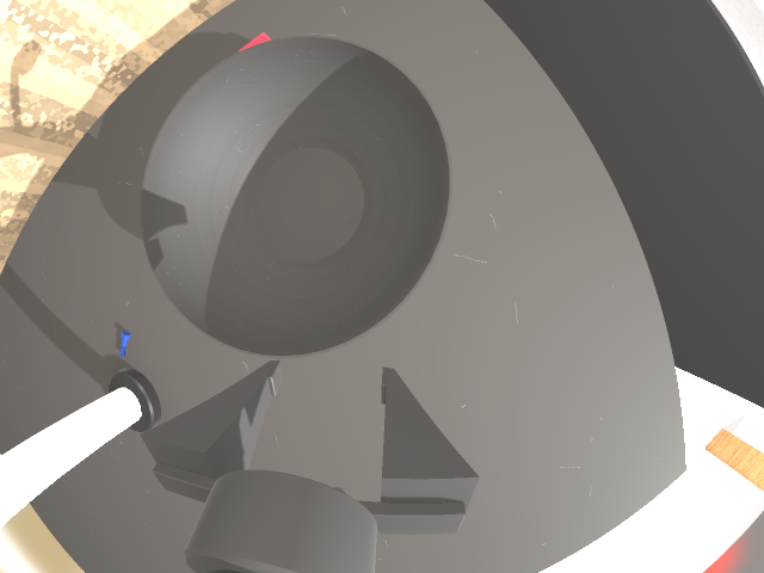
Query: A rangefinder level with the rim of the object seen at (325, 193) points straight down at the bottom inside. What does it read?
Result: ~9.7 centimeters
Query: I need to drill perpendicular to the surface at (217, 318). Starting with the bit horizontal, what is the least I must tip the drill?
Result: ~17 deg
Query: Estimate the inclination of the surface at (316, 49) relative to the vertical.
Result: ~10 deg
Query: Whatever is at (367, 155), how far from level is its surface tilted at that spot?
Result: ~38 deg
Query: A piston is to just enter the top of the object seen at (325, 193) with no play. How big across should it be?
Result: ~24.8 centimeters
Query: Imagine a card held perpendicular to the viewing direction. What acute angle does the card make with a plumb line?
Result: ~84 deg
